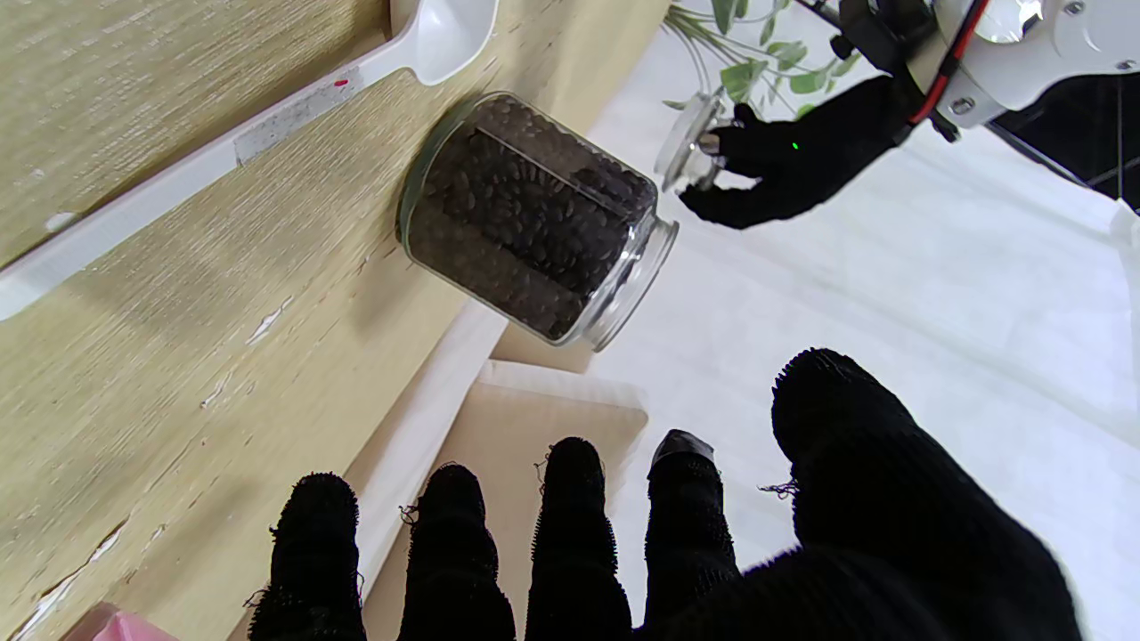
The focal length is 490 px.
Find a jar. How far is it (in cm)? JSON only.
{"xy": [536, 219], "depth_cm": 25.2}
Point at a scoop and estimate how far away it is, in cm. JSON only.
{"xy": [269, 133], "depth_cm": 13.6}
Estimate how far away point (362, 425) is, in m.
0.477
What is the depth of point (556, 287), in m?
0.259
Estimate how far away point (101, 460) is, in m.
0.160
